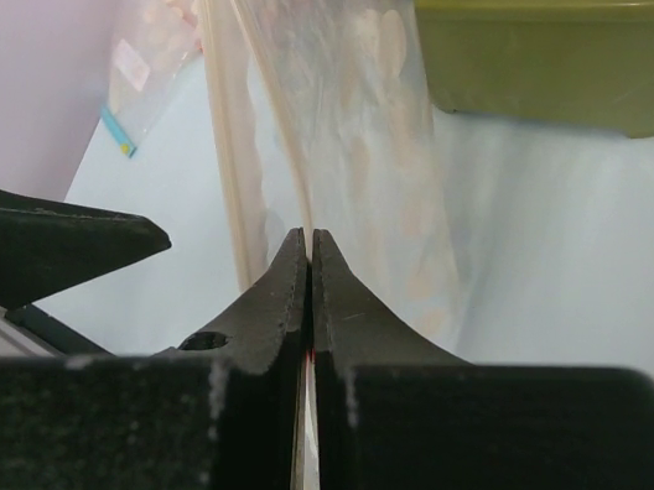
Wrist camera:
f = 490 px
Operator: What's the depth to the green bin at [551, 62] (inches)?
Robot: 12.2 inches
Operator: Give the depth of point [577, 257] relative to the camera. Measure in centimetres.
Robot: 37.0 centimetres
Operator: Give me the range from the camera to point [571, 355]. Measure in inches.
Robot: 13.5 inches
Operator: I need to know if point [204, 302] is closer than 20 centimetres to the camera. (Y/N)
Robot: N
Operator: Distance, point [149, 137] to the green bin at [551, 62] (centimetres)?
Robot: 56.4 centimetres
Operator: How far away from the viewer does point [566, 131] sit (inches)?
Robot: 16.3 inches
